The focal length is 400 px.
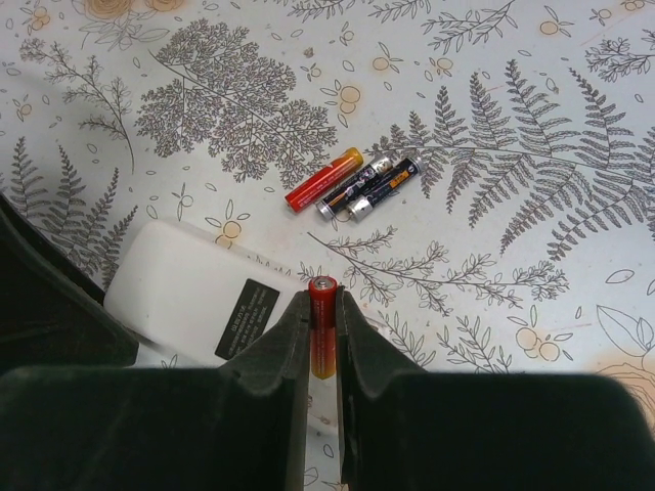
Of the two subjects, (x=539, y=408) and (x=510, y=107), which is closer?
(x=539, y=408)

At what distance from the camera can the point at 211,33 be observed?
9.41 inches

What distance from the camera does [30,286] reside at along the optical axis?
139 millimetres

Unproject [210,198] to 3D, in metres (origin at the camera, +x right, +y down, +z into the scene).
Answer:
(-0.063, -0.027, 0.215)

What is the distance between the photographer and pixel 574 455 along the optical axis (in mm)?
30

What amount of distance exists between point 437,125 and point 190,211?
0.448 ft

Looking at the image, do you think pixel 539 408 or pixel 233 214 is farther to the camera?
pixel 233 214

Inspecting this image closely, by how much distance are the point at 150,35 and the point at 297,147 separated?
126 millimetres

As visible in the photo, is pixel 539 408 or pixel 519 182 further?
pixel 519 182

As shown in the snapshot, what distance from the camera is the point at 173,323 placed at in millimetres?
184

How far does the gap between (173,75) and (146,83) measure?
17 millimetres

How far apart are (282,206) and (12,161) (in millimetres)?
174

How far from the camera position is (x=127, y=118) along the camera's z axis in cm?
23.5

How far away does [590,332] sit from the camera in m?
0.173

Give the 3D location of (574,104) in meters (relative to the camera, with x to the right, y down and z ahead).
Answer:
(0.122, -0.072, 0.196)

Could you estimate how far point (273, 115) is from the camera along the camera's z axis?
22.0 centimetres

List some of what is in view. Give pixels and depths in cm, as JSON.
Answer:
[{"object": "red-orange battery", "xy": [324, 331], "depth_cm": 14.7}]

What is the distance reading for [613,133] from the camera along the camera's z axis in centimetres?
19.0
